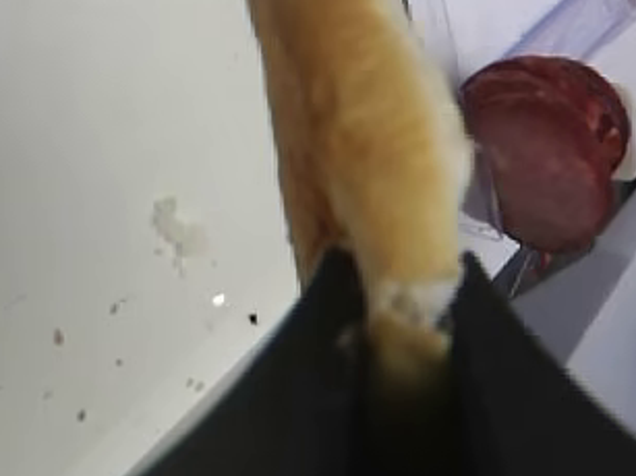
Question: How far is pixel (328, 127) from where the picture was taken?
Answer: Around 0.101 metres.

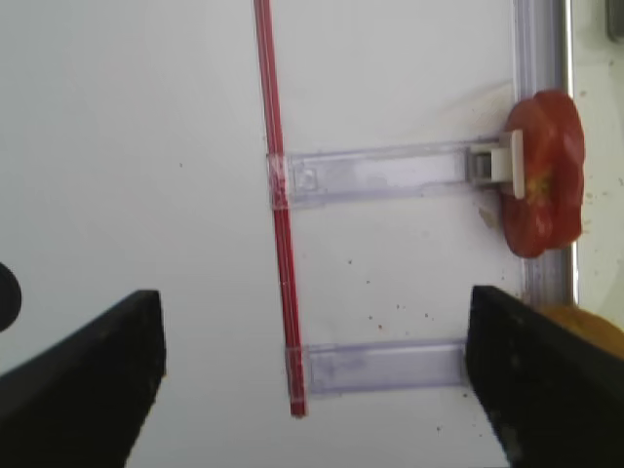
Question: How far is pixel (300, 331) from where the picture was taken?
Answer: Around 0.339 metres.

